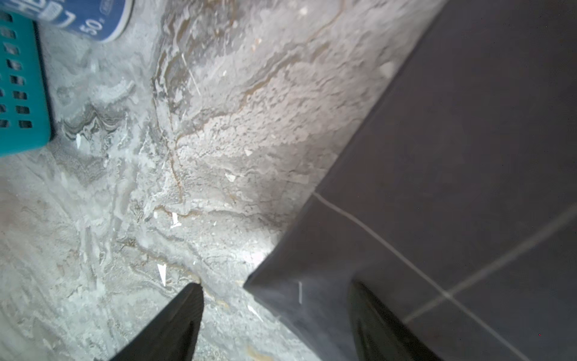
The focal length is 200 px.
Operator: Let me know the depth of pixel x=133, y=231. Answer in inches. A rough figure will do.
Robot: Roughly 7 inches.
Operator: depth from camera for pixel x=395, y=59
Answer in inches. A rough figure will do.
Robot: Roughly 3 inches from the viewpoint.
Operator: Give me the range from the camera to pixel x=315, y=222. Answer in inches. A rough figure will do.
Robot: 4 inches.
